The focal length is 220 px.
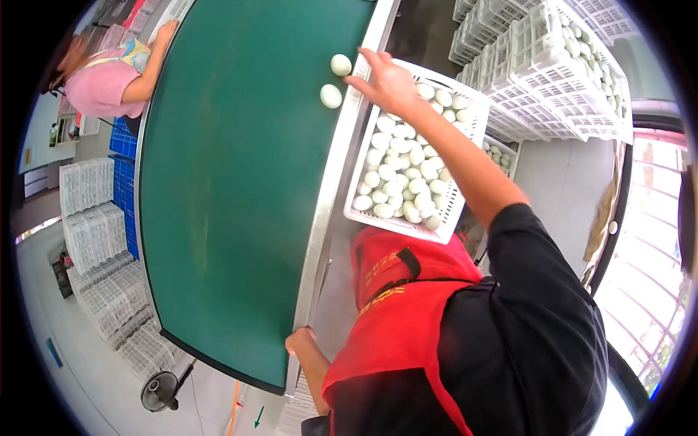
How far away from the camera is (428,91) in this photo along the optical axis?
1.850 feet

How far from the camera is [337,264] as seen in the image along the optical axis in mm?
1539

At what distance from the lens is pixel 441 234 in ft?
2.061

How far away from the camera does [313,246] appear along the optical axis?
1.729 ft

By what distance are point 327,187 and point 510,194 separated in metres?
0.371

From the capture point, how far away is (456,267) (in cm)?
44.4

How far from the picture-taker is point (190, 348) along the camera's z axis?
67.2 centimetres

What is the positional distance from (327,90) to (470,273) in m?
0.496

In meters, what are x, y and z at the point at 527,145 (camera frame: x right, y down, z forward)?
(0.968, -0.435, 0.926)

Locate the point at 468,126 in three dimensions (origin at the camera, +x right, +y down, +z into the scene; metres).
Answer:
(0.364, -0.311, 0.612)

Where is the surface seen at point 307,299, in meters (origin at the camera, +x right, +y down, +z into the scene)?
(-0.131, 0.212, 0.574)

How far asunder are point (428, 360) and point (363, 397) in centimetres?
8.7

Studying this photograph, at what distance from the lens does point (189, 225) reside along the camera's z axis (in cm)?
54.1

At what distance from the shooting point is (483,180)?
1.037ft

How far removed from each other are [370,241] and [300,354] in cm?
39.1

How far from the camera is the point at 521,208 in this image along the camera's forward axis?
0.266 meters
